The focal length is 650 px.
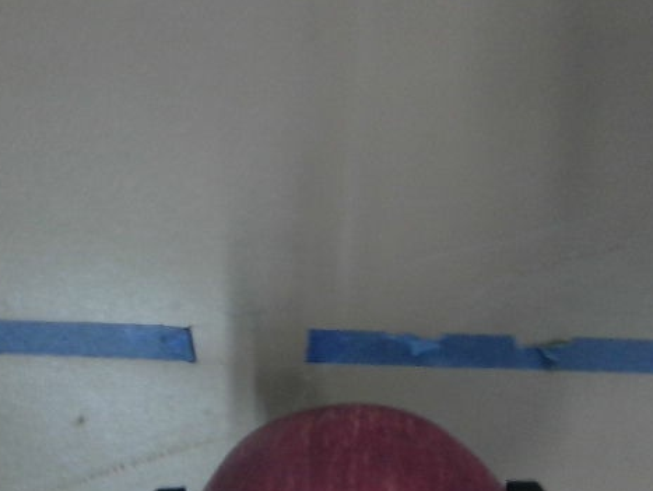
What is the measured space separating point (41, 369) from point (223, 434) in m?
0.06

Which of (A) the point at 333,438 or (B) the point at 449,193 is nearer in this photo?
(A) the point at 333,438

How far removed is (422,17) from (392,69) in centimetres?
1.6

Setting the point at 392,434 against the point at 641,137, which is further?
the point at 641,137

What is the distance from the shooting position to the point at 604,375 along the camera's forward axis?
0.627 feet

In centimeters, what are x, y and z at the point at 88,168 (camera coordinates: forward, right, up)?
(17.9, -6.6, 2.1)

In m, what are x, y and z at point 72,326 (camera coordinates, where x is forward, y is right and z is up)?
(0.183, -0.073, -0.023)

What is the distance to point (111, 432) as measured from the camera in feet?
0.61

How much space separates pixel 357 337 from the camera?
0.613ft

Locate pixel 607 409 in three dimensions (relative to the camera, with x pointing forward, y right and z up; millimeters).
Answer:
(192, 82, -48)

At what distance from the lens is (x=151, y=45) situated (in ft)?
0.58

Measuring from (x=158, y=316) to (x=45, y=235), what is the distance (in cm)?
3.9

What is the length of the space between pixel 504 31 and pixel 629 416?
116 mm

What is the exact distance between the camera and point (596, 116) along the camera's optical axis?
184 millimetres

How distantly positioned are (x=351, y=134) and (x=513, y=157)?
0.149 feet

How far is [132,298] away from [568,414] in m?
0.13

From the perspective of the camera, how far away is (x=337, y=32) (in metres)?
0.18

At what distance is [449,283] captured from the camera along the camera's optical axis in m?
0.19

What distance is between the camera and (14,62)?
6.92 inches

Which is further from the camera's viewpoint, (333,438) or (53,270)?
(53,270)

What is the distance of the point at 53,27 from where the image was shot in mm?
175
